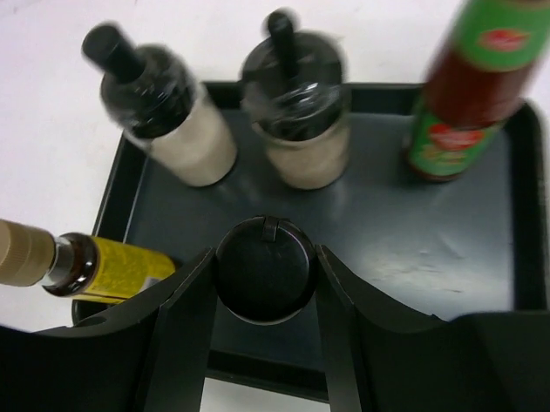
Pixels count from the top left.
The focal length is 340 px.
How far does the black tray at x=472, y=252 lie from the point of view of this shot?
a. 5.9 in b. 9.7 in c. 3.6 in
b
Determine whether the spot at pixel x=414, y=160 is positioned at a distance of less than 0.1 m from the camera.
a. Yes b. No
b
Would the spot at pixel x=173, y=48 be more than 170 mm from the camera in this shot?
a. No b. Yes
b
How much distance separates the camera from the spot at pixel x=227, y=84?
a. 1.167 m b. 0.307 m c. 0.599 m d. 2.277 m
b
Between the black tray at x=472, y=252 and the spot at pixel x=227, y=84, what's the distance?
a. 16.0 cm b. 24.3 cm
b
